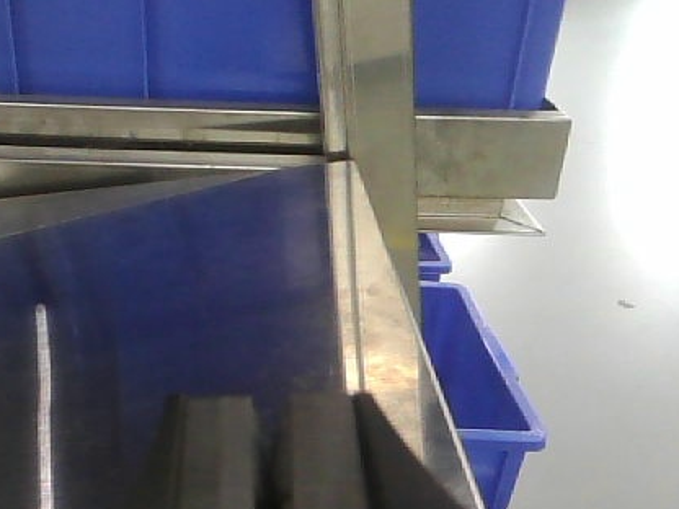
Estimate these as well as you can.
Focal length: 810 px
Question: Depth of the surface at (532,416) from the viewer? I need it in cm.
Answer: Close to 95.6 cm.

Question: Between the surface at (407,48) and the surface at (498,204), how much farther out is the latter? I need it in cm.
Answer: By about 13.8 cm.

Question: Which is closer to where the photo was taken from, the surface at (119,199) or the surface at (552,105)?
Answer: That's the surface at (119,199).

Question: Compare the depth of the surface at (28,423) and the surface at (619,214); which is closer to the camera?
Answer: The surface at (28,423), I think.

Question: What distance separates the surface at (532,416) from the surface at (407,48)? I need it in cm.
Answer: My estimate is 55.7 cm.

